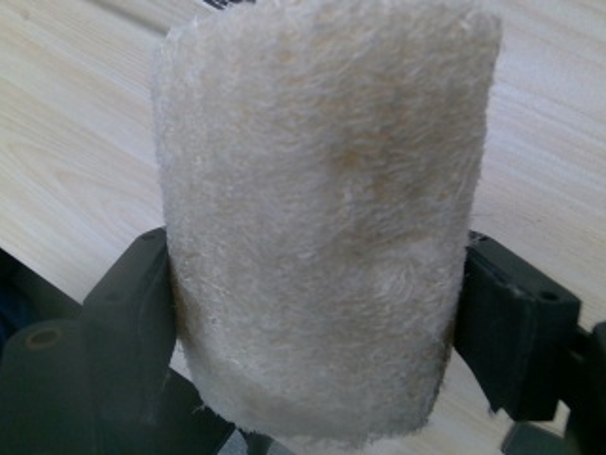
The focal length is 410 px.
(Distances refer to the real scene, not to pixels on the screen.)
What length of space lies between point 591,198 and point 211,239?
19.1 centimetres

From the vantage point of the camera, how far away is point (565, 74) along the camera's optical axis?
7.38 inches

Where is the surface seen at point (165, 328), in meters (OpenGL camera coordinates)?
(-0.028, -0.020, -0.081)

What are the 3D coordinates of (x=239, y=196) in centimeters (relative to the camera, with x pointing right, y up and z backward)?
(-1.0, 0.5, -6.4)

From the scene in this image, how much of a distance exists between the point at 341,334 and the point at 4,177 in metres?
0.287

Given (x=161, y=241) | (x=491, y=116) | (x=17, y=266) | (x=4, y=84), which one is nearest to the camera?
(x=161, y=241)

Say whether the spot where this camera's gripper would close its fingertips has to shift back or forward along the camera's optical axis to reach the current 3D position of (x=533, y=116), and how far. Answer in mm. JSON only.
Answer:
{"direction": "forward", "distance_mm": 80}

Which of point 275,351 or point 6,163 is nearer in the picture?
point 275,351

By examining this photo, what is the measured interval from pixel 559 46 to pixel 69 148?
267 millimetres

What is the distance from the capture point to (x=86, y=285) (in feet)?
0.857

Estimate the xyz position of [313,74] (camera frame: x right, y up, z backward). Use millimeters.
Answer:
(1, 20, -55)

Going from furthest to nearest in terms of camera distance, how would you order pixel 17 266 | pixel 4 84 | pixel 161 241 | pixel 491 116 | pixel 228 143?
pixel 17 266 → pixel 4 84 → pixel 491 116 → pixel 161 241 → pixel 228 143

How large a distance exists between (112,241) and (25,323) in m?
0.161

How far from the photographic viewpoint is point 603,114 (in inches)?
7.37

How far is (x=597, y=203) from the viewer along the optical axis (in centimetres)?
19.3

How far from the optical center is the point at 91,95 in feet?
0.781

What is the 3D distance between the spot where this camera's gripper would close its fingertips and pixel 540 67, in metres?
0.151

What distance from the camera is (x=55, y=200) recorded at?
0.256m

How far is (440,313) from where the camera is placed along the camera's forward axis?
7.6 centimetres

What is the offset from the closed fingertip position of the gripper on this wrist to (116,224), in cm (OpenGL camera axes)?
(-11.7, 0.8, -13.6)

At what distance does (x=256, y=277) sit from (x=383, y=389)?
33 mm

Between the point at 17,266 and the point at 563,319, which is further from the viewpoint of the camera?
the point at 17,266

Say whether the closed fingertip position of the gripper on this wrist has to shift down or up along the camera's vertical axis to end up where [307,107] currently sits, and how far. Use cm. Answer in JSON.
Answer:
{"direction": "up", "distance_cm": 2.3}

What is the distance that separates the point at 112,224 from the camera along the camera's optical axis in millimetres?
250

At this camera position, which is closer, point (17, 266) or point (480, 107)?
point (480, 107)

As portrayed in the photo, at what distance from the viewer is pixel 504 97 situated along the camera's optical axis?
0.636 ft
